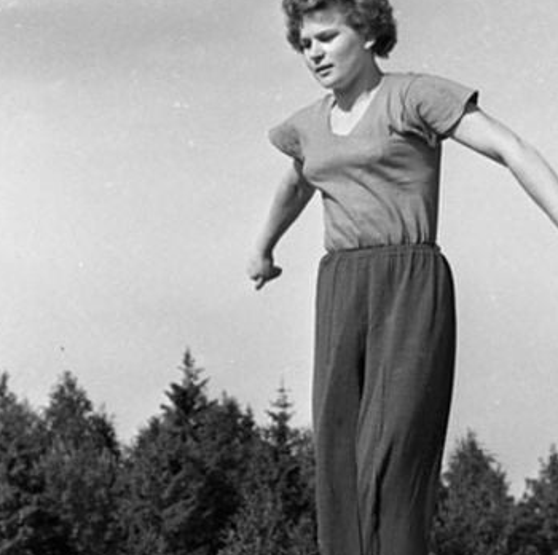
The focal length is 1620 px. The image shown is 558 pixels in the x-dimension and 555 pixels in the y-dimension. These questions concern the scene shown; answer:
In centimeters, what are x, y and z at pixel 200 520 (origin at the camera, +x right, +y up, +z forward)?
(-26, -79, 523)

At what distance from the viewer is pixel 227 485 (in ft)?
16.2

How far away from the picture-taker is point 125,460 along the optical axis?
511 cm

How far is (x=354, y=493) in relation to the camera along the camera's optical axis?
313 centimetres

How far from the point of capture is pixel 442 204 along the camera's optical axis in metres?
3.75

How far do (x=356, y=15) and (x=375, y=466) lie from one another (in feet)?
2.85

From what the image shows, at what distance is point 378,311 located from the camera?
3.14 meters

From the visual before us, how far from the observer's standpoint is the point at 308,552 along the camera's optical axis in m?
4.56

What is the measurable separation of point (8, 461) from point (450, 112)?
9.50ft

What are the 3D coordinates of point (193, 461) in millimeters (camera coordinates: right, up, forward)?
(-265, -571, 5016)

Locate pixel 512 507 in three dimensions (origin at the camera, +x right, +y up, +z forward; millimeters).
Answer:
(696, -686, 4808)

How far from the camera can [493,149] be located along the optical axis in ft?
10.1

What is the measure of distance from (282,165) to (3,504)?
2.79 meters

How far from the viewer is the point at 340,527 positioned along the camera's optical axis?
3.15m

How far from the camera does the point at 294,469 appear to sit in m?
4.52
